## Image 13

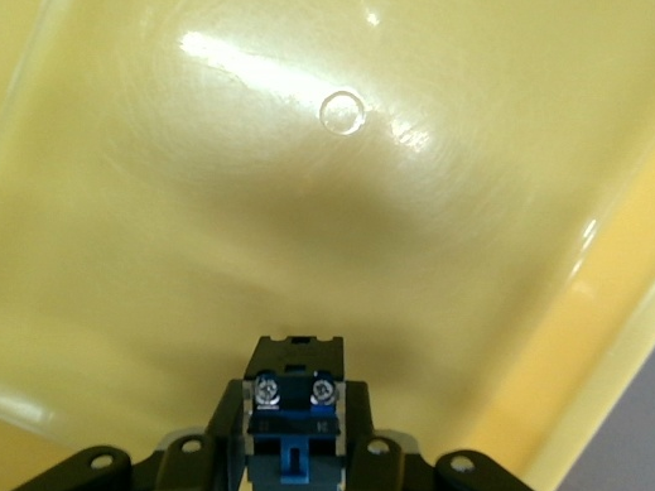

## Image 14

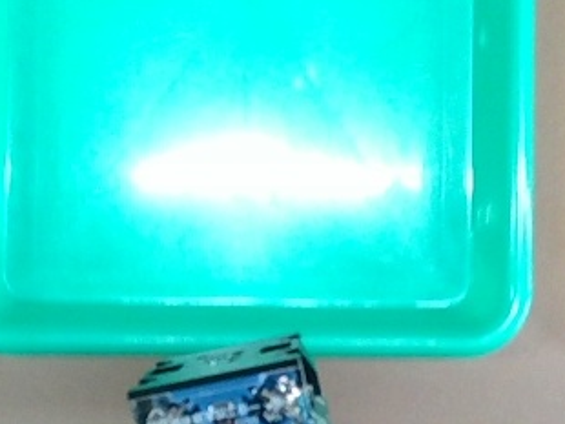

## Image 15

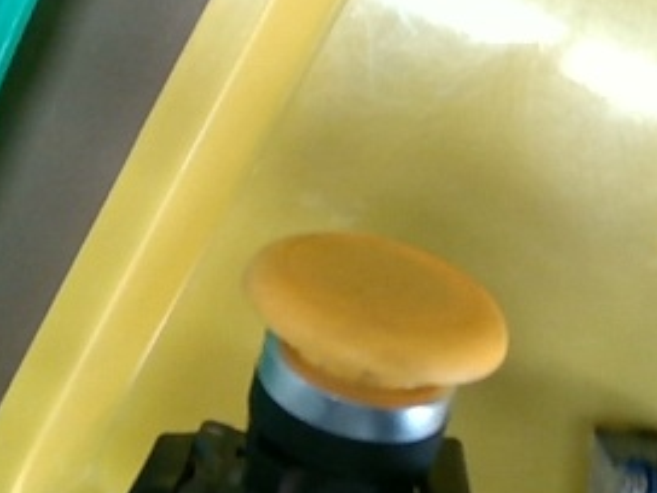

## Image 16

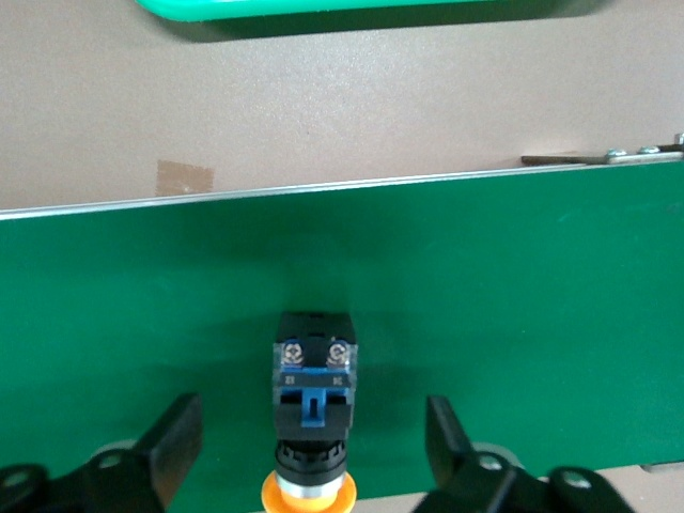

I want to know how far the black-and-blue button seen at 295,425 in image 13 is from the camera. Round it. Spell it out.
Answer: thirteen centimetres
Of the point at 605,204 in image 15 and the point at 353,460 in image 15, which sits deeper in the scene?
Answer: the point at 605,204 in image 15
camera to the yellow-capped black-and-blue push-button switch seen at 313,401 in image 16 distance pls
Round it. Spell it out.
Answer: fourteen centimetres
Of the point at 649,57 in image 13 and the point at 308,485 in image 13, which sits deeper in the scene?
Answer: the point at 649,57 in image 13
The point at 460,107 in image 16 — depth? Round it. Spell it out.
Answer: twenty-two centimetres
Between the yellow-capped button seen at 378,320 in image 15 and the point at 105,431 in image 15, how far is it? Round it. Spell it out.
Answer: sixteen centimetres
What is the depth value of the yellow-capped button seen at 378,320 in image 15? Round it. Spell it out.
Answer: fourteen centimetres
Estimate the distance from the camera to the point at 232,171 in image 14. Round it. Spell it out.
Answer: thirty-two centimetres
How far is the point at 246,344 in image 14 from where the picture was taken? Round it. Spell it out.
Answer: fifteen centimetres
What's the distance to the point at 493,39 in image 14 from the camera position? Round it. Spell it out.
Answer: thirty-two centimetres
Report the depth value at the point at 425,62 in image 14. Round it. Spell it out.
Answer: thirty-three centimetres
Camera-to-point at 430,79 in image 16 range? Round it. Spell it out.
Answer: twenty-two centimetres
